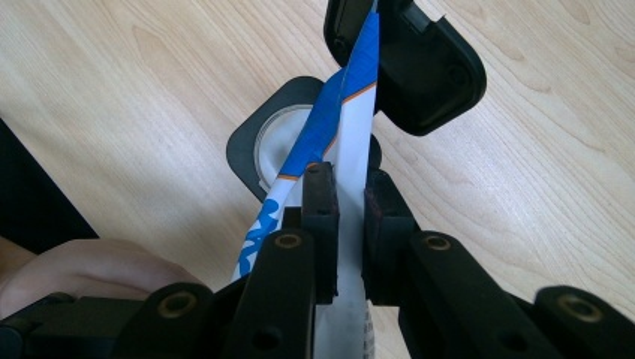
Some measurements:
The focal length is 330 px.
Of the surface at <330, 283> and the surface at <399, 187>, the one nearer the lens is the surface at <330, 283>.
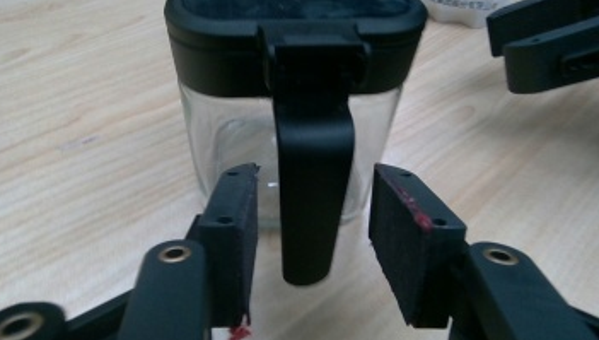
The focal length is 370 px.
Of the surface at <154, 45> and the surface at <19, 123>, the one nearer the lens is the surface at <19, 123>.
